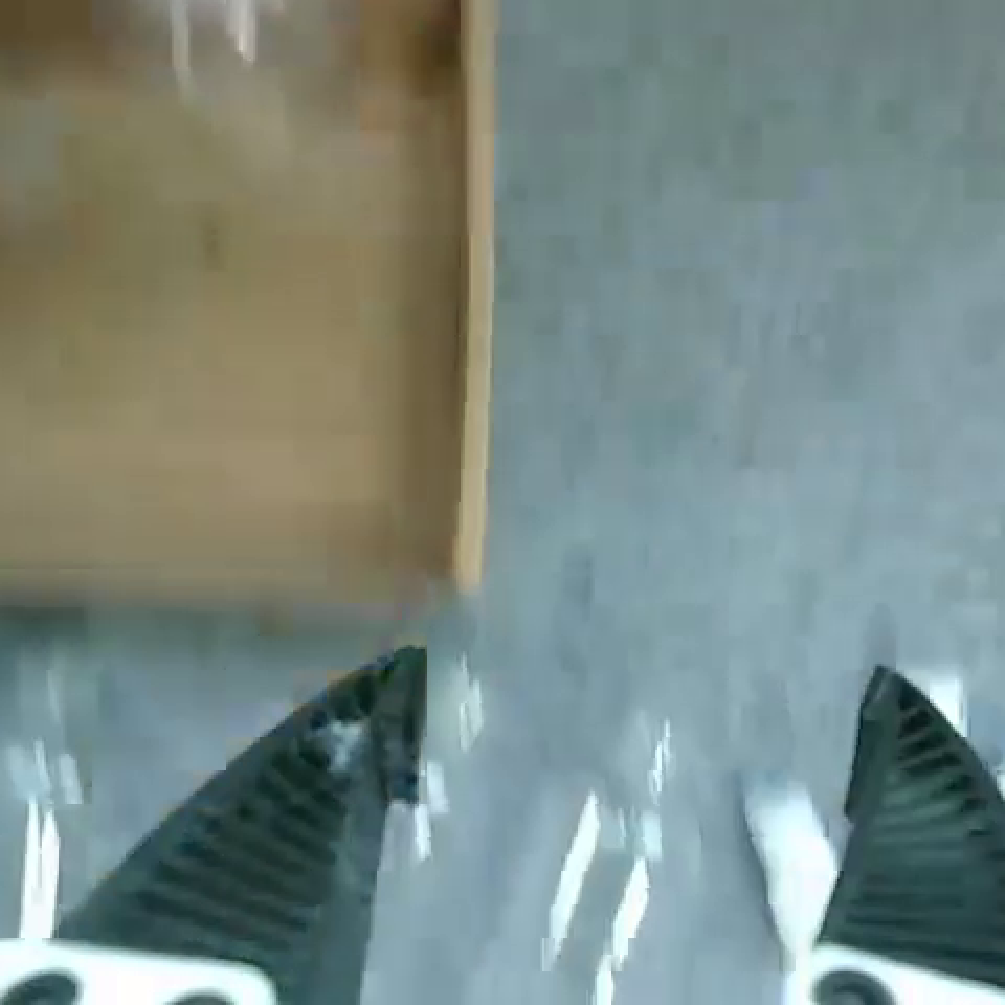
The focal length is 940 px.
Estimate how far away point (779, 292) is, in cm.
24.8
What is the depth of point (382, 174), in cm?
24.3
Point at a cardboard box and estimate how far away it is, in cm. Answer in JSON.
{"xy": [155, 333], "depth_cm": 24.0}
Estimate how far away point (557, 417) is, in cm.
24.4
